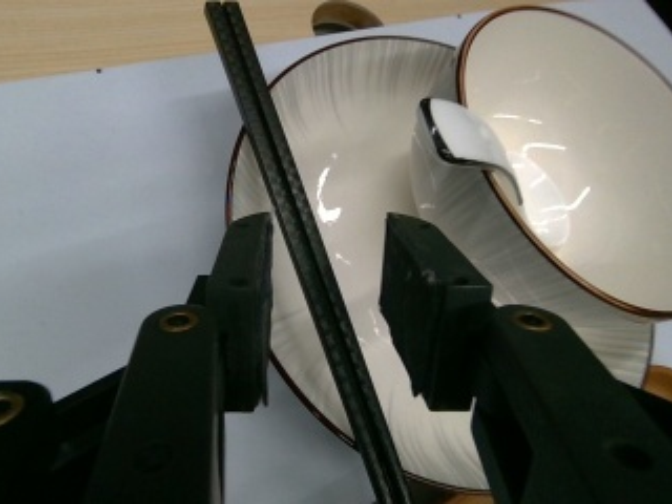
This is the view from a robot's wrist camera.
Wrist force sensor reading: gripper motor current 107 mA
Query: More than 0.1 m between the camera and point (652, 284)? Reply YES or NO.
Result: YES.
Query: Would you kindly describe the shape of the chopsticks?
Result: The chopsticks are long, thin and straight.
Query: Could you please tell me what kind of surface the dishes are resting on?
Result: A white tabletop or sheet.
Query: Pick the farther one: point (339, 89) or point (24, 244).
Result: Point (339, 89).
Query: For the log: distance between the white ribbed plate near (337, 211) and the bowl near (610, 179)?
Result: 0.11 m.
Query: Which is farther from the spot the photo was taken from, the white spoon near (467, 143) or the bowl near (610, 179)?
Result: The bowl.
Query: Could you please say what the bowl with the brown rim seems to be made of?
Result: It seems to be made of glazed ceramic.
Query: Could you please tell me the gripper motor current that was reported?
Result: The reported gripper motor current is 107 mA.
